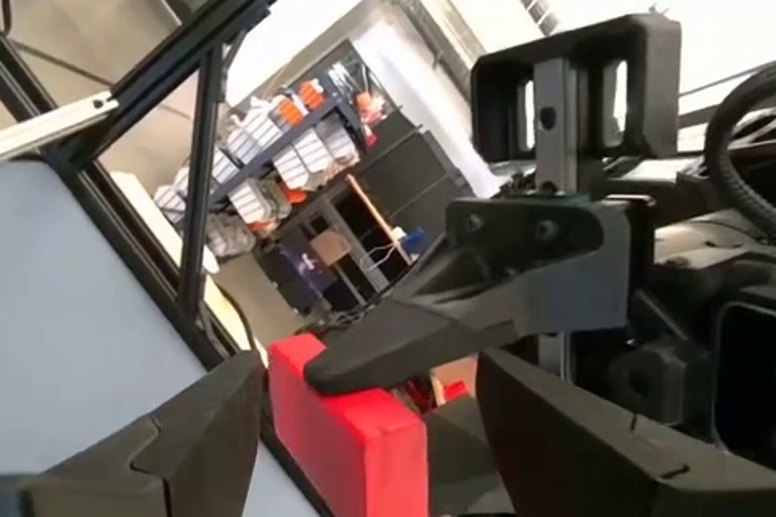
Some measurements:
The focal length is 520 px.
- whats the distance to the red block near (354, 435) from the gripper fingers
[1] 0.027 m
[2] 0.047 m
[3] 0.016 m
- 3
